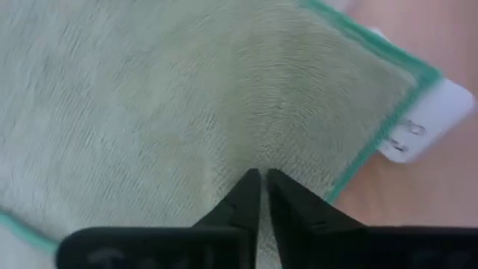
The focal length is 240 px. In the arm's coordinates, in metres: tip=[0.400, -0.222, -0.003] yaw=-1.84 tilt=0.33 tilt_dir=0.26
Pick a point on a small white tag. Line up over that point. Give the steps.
Small white tag: pixel (445, 104)
Going straight down, the gripper lands at: (263, 176)
Gap right in the image: about 0.074 m
Gap up in the image: about 0.031 m
Image right, in the arm's axes = (cos(yaw), sin(yaw)) = (cos(-1.84), sin(-1.84)) = (-0.266, -0.964)
Image up, in the arm's axes = (-sin(yaw), cos(yaw)) = (0.964, -0.266)
Move = gap right * image right + gap up * image up = 0.074 * (-0.266, -0.964) + 0.031 * (0.964, -0.266) = (0.010, -0.080) m
Target = tip + move = (0.400, -0.222) + (0.010, -0.080) = (0.410, -0.302) m
Distance to move = sqrt(0.010^2 + (-0.080)^2) = 0.081 m
Lined up already (within 0.02 m)? 0.081 >= 0.02, so no
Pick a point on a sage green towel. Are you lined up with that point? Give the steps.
Sage green towel: pixel (166, 93)
Going straight down, the gripper lands at: (263, 176)
Gap right in the image: about -0.043 m
Gap up in the image: about 0.037 m
Image right, in the arm's axes = (cos(yaw), sin(yaw)) = (cos(-1.84), sin(-1.84)) = (-0.266, -0.964)
Image up, in the arm's axes = (-sin(yaw), cos(yaw)) = (0.964, -0.266)
Move = gap right * image right + gap up * image up = -0.043 * (-0.266, -0.964) + 0.037 * (0.964, -0.266) = (0.047, 0.032) m
Target = tip + move = (0.400, -0.222) + (0.047, 0.032) = (0.447, -0.190) m
Distance to move = sqrt(0.047^2 + 0.032^2) = 0.057 m
Lined up (within 0.02 m)? 0.057 >= 0.02, so no
